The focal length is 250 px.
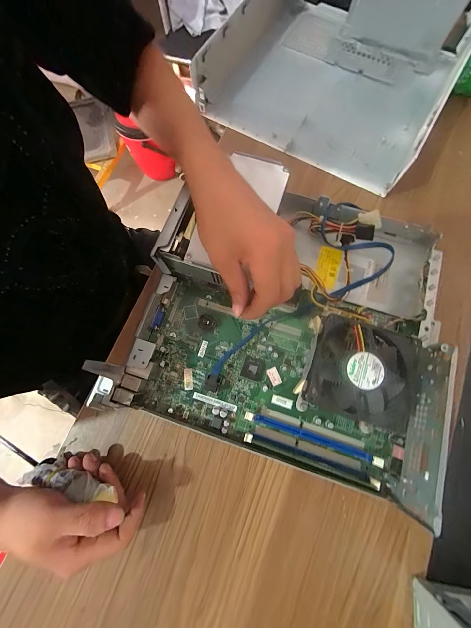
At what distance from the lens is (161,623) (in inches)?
10.22

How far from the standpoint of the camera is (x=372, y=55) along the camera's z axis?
39.7 cm

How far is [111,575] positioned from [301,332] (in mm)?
340

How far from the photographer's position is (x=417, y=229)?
33.0 centimetres

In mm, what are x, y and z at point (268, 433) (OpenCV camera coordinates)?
(38, 139, 295)

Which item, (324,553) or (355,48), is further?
(355,48)

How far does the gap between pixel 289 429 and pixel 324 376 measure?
8.6cm

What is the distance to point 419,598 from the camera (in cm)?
24.8

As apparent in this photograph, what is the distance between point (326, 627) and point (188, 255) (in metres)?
0.403

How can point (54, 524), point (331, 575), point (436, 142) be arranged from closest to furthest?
1. point (54, 524)
2. point (331, 575)
3. point (436, 142)

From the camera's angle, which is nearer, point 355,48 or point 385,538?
point 385,538

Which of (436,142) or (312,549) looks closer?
(312,549)

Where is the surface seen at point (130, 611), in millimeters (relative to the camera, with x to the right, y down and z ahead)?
(-109, 310, 265)

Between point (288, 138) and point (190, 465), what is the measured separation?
0.471m

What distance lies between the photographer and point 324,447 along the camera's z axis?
0.288m

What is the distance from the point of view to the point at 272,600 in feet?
0.874

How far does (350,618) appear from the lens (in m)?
0.257

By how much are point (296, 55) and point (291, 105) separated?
0.233 feet

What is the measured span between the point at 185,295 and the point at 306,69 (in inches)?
18.08

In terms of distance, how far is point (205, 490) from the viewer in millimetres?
290

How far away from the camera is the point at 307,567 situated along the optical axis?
0.272m

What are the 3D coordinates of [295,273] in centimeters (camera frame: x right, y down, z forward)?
(4.8, -3.3, 20.6)

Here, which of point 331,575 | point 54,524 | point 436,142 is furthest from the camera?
point 436,142
